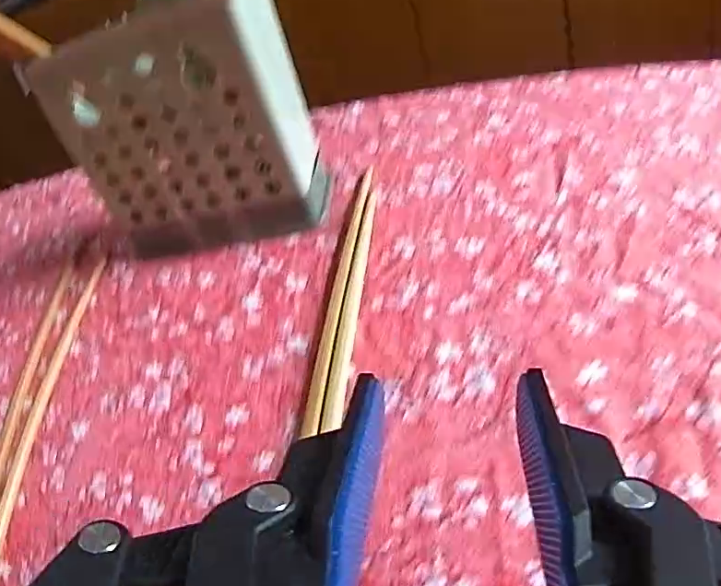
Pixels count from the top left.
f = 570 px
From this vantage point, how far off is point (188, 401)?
0.254 m.
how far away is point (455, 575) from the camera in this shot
0.170 m.
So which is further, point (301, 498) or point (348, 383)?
Point (348, 383).
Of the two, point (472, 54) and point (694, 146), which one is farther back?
Point (472, 54).
